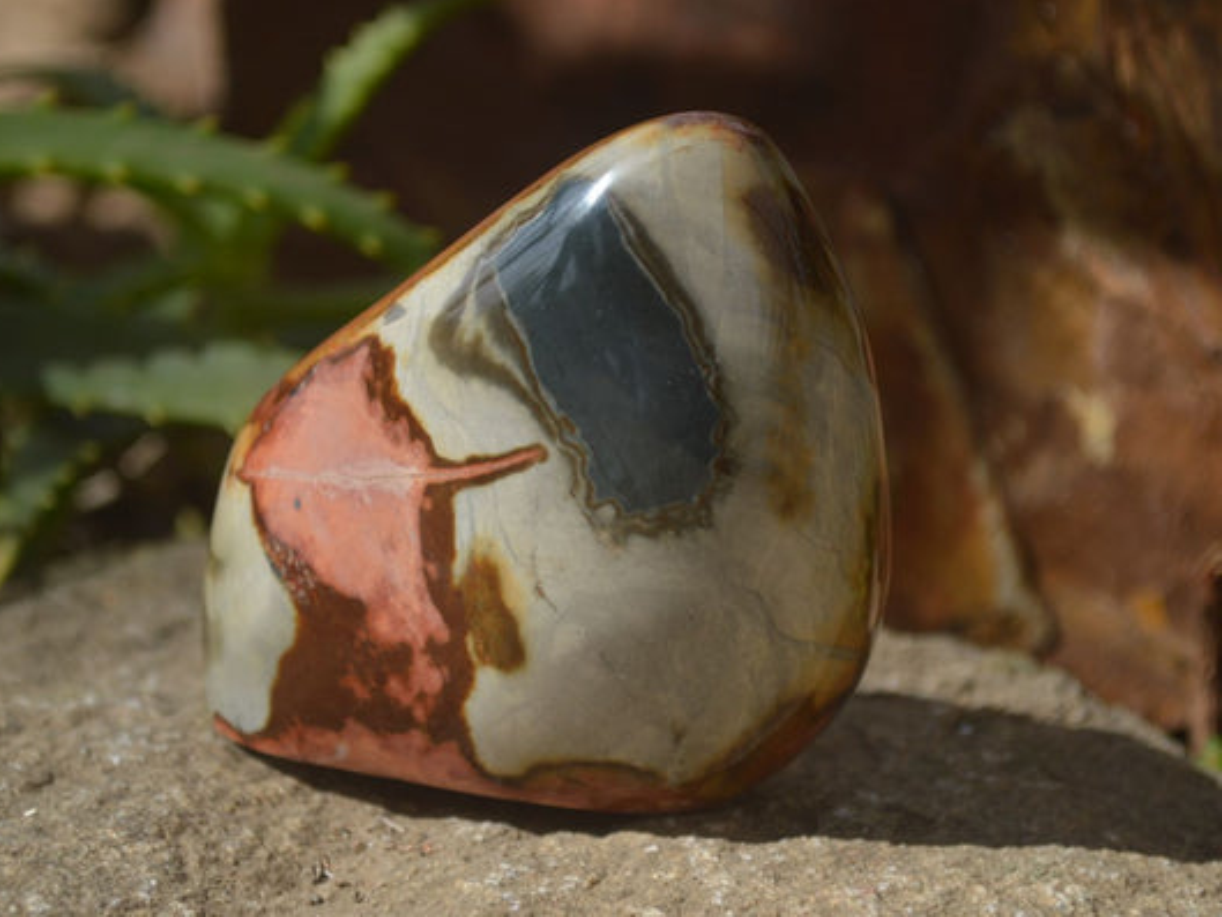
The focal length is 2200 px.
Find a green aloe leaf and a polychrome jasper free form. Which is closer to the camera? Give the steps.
Green aloe leaf: at (174, 382), depth ≈ 37.8 cm
Polychrome jasper free form: at (567, 495), depth ≈ 26.7 cm
Depths: 26.7 < 37.8
Answer: polychrome jasper free form
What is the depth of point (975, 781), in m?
0.303
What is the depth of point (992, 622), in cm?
37.7
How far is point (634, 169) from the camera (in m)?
0.270
